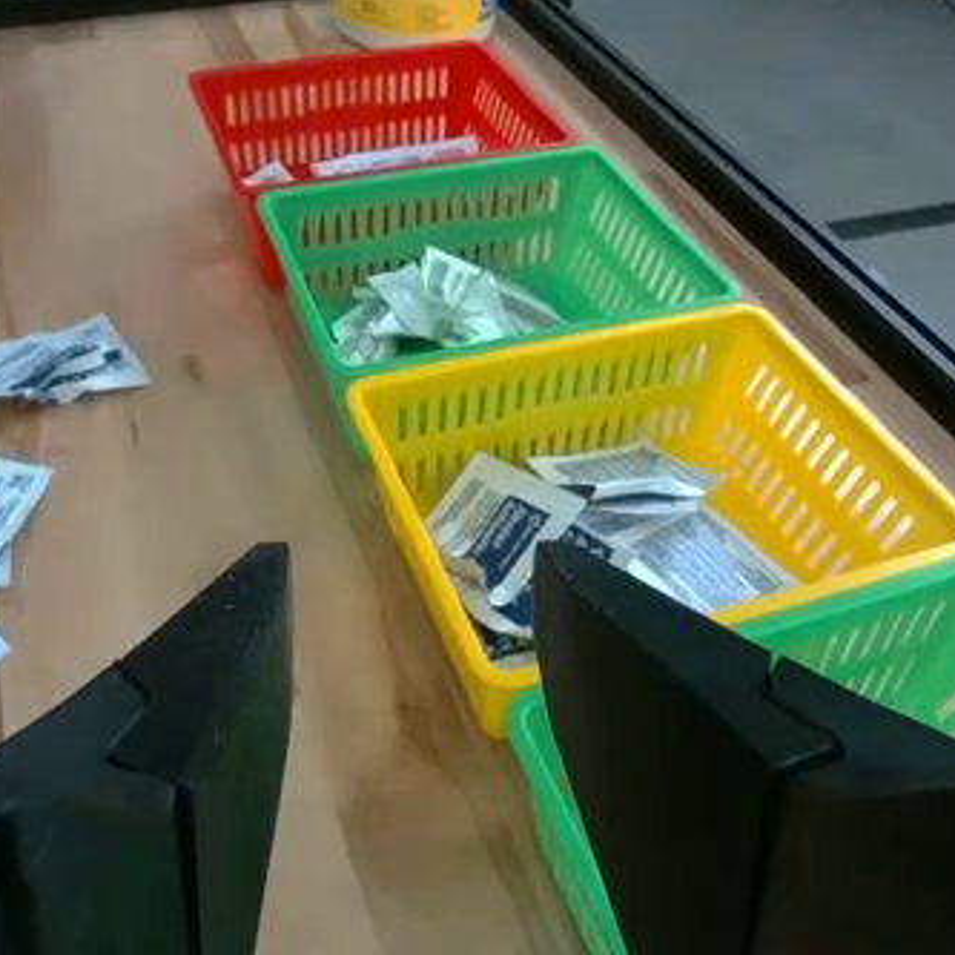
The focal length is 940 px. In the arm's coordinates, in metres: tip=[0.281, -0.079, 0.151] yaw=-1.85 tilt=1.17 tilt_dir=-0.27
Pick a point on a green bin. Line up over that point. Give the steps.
Green bin: pixel (953, 640)
Spot straight below the gripper: below the image
Error right in the image ≈ 0.158 m
Error up in the image ≈ 0.083 m
Image right, in the arm's axes = (cos(yaw), sin(yaw)) = (cos(-1.85), sin(-1.85)) = (-0.276, -0.961)
Image up, in the arm's axes = (-sin(yaw), cos(yaw)) = (0.961, -0.276)
Move = error right × image right + error up × image up = 0.158 × (-0.276, -0.961) + 0.083 × (0.961, -0.276) = (0.036, -0.175) m
New position = tip + move = (0.281, -0.079) + (0.036, -0.175) = (0.317, -0.254) m
Length of the move = √(0.036² + (-0.175)²) = 0.179 m
Lined up before the move (within 0.02 m)? 0.179 ≥ 0.02, so no
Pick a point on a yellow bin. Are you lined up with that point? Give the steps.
Yellow bin: pixel (704, 382)
Spot straight below the gripper: below the image
Error right in the image ≈ 0.116 m
Error up in the image ≈ 0.193 m
Image right, in the arm's axes = (cos(yaw), sin(yaw)) = (cos(-1.85), sin(-1.85)) = (-0.276, -0.961)
Image up, in the arm's axes = (-sin(yaw), cos(yaw)) = (0.961, -0.276)
Move = error right × image right + error up × image up = 0.116 × (-0.276, -0.961) + 0.193 × (0.961, -0.276) = (0.153, -0.165) m
New position = tip + move = (0.281, -0.079) + (0.153, -0.165) = (0.434, -0.244) m
Length of the move = √(0.153² + (-0.165)²) = 0.225 m
Lined up (within 0.02 m)? 0.225 ≥ 0.02, so no
